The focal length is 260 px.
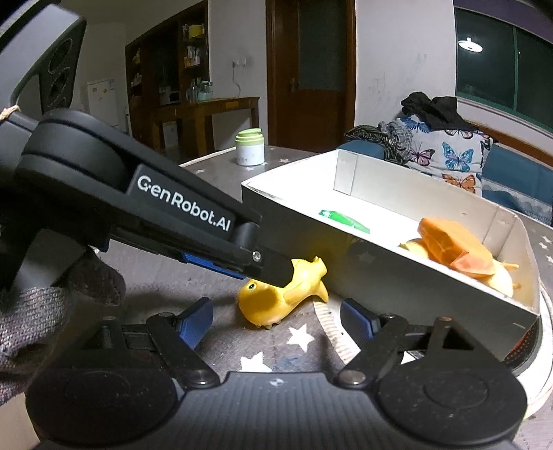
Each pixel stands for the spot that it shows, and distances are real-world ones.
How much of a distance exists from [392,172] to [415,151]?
51.29 inches

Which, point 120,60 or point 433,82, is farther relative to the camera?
point 120,60

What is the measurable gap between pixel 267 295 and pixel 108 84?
15.214 feet

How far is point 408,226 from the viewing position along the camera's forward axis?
303 mm

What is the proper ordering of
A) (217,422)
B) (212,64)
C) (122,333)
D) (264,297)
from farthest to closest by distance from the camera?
1. (212,64)
2. (264,297)
3. (122,333)
4. (217,422)

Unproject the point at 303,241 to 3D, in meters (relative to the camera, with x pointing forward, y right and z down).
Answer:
(0.218, 0.024, 0.002)

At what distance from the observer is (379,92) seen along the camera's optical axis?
1642 mm

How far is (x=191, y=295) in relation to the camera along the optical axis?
0.684 ft

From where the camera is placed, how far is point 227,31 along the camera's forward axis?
2.024 meters

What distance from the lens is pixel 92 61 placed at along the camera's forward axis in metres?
2.492

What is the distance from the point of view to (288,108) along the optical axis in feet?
7.595

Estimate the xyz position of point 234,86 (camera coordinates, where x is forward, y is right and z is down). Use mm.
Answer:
(2333, -434, -1607)

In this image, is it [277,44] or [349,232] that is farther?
[277,44]

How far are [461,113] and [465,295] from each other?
7.738ft

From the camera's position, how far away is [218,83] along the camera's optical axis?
7.917 feet

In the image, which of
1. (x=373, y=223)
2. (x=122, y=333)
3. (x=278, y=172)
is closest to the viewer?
(x=122, y=333)

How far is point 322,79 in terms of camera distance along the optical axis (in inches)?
79.05

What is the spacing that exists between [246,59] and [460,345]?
2.765 m

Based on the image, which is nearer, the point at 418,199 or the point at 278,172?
the point at 278,172

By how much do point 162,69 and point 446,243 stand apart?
4376 mm

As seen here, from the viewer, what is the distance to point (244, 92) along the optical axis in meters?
2.309

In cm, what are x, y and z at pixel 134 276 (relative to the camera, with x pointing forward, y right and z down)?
(22.6, -14.0, 3.6)

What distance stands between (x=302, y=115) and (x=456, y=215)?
2.333 m
